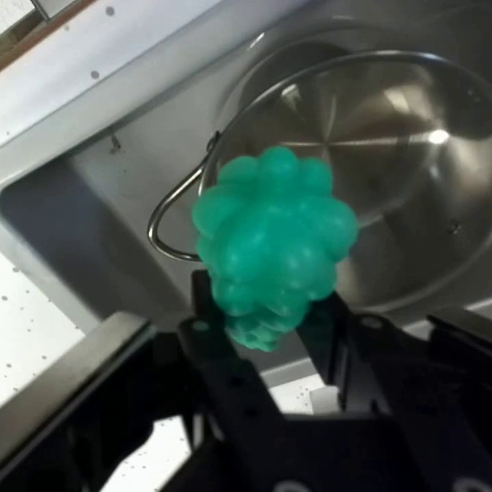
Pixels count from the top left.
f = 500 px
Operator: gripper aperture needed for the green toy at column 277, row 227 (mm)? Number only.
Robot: 42
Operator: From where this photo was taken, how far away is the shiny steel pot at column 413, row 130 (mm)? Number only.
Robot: 221
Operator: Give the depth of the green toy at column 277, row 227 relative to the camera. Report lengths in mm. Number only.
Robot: 131
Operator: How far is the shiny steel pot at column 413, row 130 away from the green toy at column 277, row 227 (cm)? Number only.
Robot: 12.9
